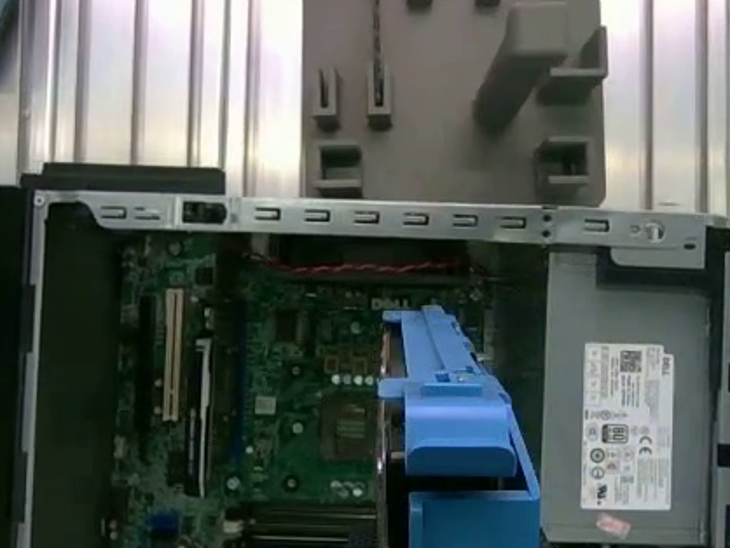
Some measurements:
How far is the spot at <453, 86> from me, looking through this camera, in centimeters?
48 cm
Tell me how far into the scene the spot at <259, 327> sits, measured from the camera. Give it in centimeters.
47 cm
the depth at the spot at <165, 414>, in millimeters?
452 mm
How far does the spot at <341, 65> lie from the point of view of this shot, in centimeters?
49 cm
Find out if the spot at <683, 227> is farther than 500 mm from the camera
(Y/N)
N
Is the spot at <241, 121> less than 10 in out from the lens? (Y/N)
N
